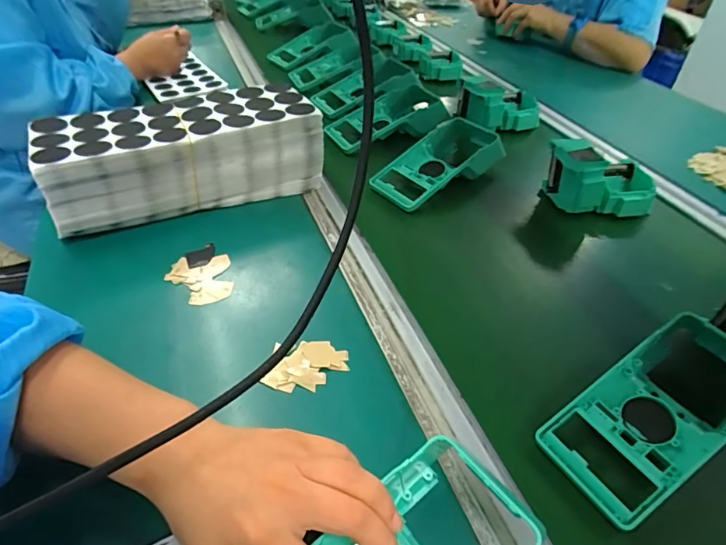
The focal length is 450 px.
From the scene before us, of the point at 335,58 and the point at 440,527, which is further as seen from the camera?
the point at 335,58

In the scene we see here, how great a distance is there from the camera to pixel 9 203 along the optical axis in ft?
2.431

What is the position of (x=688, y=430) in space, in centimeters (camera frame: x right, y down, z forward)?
(23.8, 11.6, 32.6)

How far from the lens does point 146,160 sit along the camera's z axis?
467mm

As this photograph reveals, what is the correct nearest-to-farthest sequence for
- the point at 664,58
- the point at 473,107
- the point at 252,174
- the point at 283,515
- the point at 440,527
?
1. the point at 283,515
2. the point at 440,527
3. the point at 252,174
4. the point at 473,107
5. the point at 664,58

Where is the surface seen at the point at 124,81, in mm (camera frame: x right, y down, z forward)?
(-383, -307, 729)

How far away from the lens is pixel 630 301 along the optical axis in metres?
0.467

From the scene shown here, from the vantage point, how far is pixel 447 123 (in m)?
0.656

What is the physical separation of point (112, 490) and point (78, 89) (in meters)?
0.629

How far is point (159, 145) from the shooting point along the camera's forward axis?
475mm

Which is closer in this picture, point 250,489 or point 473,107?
point 250,489

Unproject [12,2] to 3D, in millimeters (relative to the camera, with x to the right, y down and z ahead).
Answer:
(-468, -359, 606)

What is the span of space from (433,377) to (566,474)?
118mm

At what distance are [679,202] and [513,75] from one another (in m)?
0.490

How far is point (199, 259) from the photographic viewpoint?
0.479 meters

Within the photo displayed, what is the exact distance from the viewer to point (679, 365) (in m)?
0.391

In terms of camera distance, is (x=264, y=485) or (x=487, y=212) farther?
(x=487, y=212)

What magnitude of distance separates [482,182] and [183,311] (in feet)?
1.340

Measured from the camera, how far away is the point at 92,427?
0.828 ft

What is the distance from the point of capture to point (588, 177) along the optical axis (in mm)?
518

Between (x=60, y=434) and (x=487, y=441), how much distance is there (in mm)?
283

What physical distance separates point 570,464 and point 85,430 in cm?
31.5

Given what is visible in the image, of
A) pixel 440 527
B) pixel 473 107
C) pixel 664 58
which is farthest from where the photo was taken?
pixel 664 58
